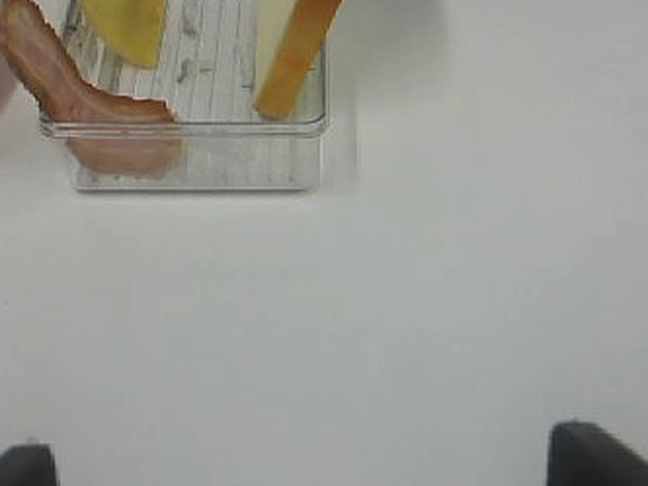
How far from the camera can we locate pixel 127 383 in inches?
15.82

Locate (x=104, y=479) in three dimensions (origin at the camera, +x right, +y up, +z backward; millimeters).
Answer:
(-85, -91, -374)

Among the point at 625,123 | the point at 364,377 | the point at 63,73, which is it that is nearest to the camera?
the point at 364,377

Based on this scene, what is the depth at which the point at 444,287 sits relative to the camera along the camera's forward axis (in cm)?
43.4

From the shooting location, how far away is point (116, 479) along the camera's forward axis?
374 millimetres

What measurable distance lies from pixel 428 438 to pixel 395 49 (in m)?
0.240

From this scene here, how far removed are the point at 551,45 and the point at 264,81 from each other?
6.58 inches

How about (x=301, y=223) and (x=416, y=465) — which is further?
(x=301, y=223)

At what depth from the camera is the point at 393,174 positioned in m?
0.479

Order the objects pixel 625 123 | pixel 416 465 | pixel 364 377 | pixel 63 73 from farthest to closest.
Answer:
pixel 625 123 > pixel 63 73 > pixel 364 377 > pixel 416 465

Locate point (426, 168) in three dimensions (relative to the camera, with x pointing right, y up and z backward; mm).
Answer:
(50, 36, -482)

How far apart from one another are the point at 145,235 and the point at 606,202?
21.7 centimetres

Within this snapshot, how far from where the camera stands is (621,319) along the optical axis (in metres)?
0.423

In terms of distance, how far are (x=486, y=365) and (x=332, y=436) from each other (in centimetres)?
7.2

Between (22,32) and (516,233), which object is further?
(516,233)

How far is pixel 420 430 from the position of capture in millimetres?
388

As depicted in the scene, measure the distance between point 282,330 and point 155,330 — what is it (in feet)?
0.180

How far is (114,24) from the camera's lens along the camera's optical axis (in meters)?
0.518

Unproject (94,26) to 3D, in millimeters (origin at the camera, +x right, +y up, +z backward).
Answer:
(-119, 112, -504)

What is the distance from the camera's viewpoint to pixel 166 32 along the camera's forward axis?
1.805ft

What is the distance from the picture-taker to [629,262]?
443 millimetres

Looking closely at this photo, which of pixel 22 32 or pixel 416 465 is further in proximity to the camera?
pixel 22 32

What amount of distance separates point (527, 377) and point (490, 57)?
204 mm
